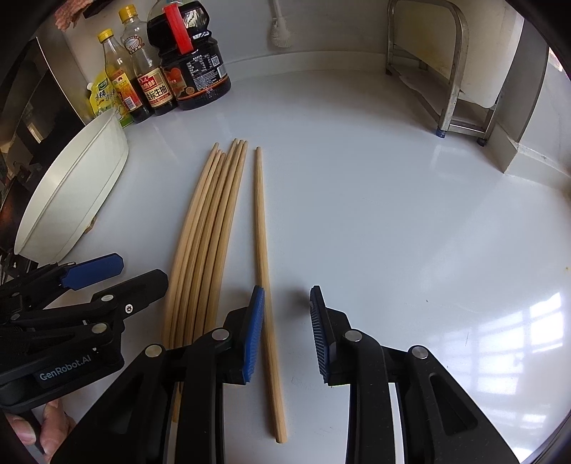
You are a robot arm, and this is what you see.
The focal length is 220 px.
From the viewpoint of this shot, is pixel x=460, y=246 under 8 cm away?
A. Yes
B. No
B
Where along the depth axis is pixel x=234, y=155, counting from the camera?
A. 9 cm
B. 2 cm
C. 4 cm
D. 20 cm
D
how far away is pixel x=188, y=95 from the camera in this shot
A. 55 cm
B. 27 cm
B
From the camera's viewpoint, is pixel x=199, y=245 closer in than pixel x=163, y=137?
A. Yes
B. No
A
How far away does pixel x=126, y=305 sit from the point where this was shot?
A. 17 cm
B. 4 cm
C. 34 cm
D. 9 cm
D
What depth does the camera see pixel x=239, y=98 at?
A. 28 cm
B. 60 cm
A
